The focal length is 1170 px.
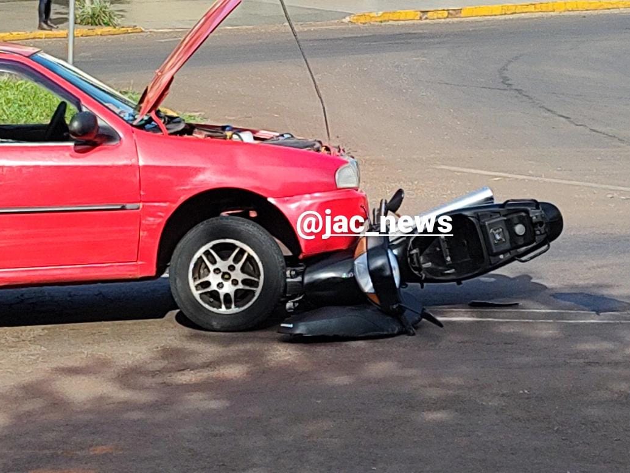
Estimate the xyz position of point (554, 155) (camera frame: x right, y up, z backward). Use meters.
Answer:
(2.62, 0.89, -12.76)

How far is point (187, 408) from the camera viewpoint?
5785mm

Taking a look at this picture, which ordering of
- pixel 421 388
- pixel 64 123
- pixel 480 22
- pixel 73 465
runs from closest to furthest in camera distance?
pixel 73 465, pixel 421 388, pixel 64 123, pixel 480 22

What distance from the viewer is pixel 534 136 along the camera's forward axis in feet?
45.2

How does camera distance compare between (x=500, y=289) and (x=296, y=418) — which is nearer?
(x=296, y=418)

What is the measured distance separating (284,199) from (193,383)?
135 cm

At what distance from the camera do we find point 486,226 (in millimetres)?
7008

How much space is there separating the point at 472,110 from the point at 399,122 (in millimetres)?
1215

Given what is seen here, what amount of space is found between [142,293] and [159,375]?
194 cm

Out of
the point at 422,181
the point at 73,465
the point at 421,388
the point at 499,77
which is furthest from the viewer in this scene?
the point at 499,77

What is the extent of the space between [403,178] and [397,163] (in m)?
0.82

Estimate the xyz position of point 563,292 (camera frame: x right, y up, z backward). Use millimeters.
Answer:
(1659, -375, -7793)

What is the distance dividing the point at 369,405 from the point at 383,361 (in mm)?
703

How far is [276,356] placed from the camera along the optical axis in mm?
6605

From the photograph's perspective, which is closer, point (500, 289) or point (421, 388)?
point (421, 388)

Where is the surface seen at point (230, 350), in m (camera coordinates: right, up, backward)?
(-0.49, -0.66, -6.76)

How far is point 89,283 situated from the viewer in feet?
23.1

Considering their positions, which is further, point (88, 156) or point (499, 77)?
point (499, 77)

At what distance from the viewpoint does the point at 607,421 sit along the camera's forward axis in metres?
5.47

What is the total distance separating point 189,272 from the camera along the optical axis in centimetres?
698

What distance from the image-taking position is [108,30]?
77.6 ft

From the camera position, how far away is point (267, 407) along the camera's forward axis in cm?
575

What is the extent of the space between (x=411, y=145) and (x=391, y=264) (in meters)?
6.71
